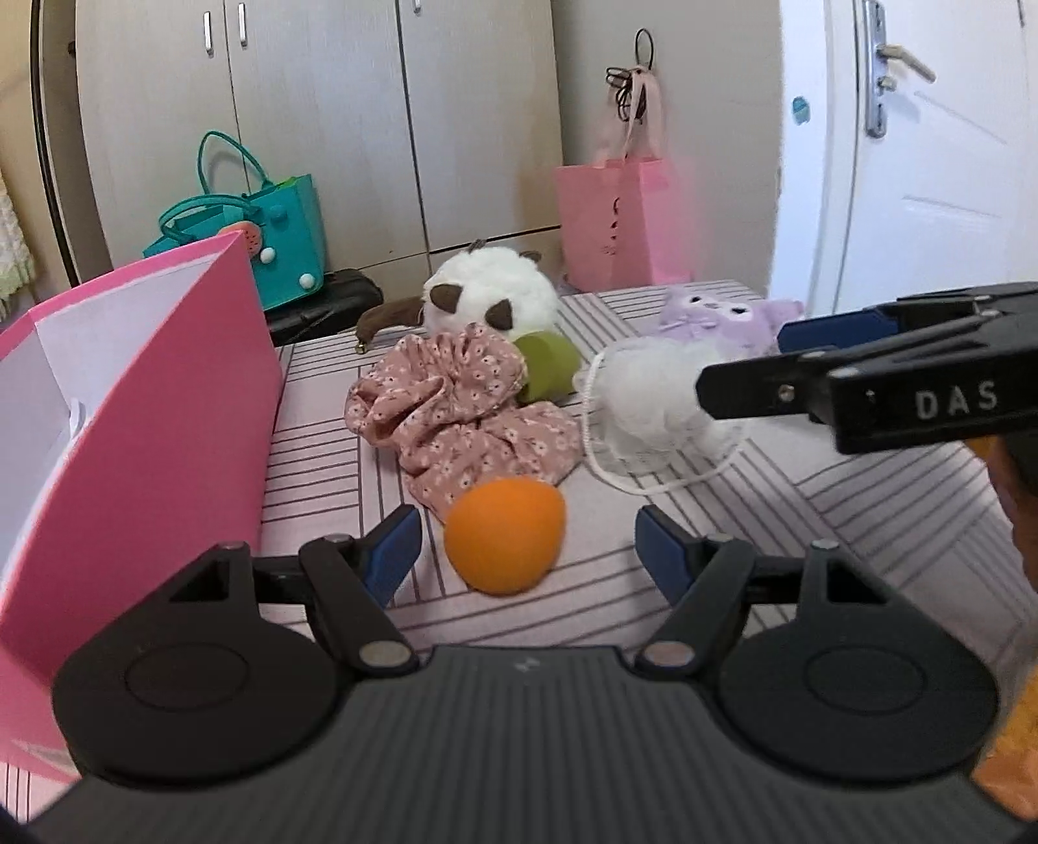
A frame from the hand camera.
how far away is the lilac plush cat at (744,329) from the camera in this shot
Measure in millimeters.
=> 274 mm
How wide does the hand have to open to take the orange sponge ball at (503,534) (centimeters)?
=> 4.3 cm
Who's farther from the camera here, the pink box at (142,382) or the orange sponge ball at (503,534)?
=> the orange sponge ball
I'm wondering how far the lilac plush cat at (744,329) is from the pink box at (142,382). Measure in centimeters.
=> 30.0 cm
